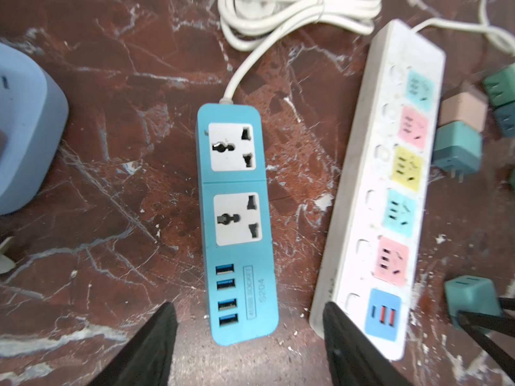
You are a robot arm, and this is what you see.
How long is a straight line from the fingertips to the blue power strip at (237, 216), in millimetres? 73
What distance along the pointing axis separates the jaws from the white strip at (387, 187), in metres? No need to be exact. 0.12
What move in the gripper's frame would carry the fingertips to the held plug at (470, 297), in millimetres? right by 227, down by 101, forward by 88
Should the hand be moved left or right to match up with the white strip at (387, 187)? right
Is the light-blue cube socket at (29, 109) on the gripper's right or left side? left
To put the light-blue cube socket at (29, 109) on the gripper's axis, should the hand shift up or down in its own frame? up
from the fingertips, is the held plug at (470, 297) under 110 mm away no
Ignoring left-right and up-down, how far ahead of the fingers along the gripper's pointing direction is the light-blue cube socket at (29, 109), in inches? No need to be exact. 3
